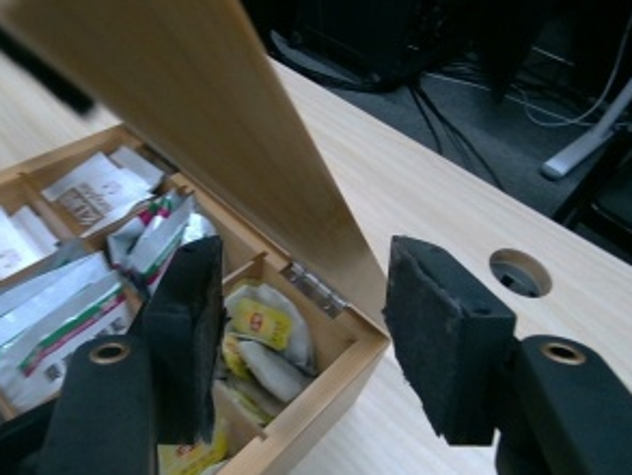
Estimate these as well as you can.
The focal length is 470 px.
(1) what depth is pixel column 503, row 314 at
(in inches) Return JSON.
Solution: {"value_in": 2.9}
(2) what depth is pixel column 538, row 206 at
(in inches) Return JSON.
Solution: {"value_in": 59.2}
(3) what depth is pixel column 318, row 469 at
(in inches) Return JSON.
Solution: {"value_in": 10.1}
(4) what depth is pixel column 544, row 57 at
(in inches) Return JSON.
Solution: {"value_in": 79.9}
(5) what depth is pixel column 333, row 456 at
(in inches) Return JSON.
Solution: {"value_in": 10.4}
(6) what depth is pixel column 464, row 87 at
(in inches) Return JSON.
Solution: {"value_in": 77.1}
